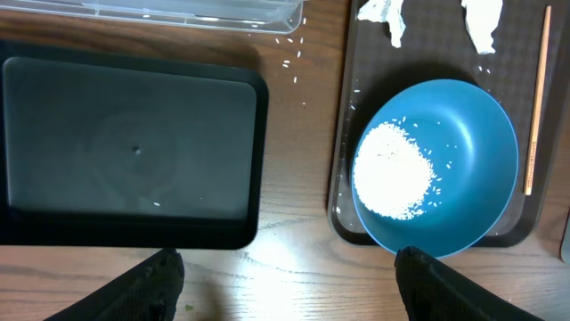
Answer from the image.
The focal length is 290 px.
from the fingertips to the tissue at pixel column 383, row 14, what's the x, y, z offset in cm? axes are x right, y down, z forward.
10.8, -19.8, 22.6
